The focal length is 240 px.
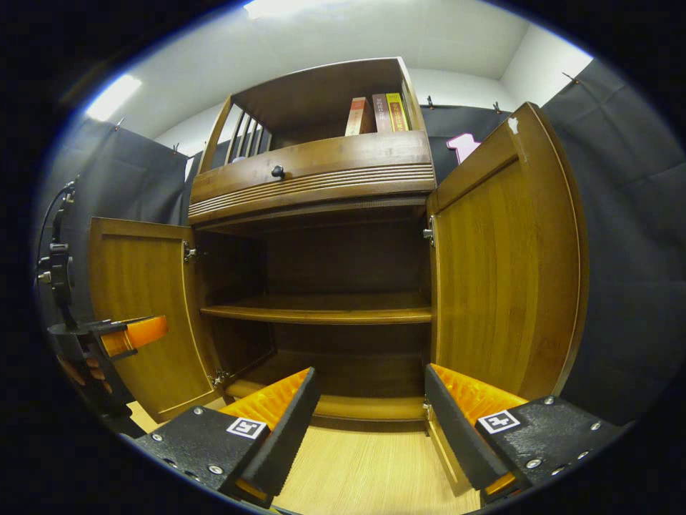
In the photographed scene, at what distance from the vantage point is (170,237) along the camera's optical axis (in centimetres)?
44.0

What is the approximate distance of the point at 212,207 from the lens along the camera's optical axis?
47.7cm

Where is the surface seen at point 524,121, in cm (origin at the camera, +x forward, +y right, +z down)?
(8.5, 11.3, -10.2)

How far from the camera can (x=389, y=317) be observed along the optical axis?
40.3 centimetres

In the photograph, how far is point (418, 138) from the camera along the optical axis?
0.377 metres

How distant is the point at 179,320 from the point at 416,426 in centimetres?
70.4

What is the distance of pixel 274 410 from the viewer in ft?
0.291

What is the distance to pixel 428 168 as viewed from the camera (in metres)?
0.366

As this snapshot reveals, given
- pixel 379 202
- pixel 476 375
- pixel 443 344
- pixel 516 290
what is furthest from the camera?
pixel 379 202

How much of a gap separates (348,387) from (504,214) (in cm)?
66.1

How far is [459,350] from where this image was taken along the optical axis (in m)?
0.250

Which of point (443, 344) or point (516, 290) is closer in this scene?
point (516, 290)

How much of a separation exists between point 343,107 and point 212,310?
91.3cm

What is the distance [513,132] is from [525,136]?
1.4 centimetres

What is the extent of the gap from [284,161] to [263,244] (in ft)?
1.696

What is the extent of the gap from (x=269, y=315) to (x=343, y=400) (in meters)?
0.337

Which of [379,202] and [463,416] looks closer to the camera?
[463,416]

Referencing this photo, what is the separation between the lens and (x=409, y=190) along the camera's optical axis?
0.368 m

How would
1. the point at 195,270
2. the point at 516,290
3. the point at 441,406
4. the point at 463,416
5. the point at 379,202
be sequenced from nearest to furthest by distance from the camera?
the point at 463,416, the point at 441,406, the point at 516,290, the point at 379,202, the point at 195,270

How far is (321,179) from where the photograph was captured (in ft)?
1.360

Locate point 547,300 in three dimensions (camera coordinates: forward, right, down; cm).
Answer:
(9.3, 12.0, 2.8)

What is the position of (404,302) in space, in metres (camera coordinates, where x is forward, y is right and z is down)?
(0.542, 0.151, 0.126)

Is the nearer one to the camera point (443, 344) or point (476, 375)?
point (476, 375)
